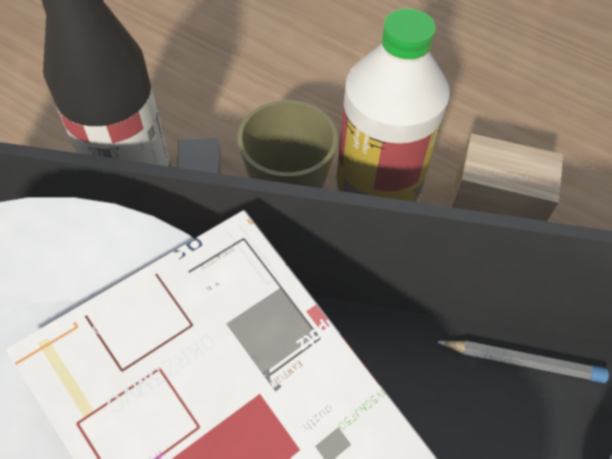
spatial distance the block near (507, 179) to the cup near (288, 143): 16.2 centimetres.
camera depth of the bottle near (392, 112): 39.2 centimetres.
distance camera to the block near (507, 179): 44.5 centimetres.
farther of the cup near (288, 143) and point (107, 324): The cup near (288, 143).
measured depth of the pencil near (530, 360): 42.0 centimetres.
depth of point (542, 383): 42.1 centimetres.
